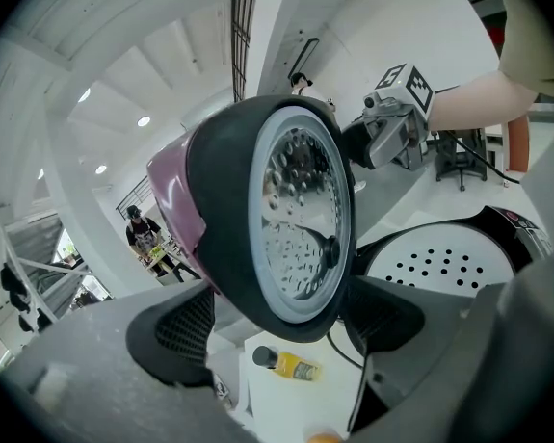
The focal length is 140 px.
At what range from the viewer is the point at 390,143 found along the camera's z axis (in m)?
0.12

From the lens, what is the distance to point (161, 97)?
2.97 m

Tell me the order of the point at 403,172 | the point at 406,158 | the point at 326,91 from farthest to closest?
the point at 326,91, the point at 403,172, the point at 406,158

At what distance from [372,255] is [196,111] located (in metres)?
6.94

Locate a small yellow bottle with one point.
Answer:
[292,365]

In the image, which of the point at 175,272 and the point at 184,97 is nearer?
the point at 175,272

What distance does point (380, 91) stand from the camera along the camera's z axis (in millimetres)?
136

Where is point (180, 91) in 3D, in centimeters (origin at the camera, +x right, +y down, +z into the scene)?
(-335.2, -439.9, 327.8)

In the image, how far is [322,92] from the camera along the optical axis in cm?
245.2

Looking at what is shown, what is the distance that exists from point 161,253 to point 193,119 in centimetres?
585.5

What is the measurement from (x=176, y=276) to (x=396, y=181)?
2.49 m

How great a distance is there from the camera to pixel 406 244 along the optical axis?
22.0 centimetres

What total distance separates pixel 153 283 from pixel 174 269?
0.23 metres

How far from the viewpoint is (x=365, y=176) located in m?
1.93

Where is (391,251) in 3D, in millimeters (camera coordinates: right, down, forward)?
(212, 60, 228)

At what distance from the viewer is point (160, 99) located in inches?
118.61

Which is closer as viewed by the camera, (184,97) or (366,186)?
(366,186)

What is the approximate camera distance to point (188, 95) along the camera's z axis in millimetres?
3630
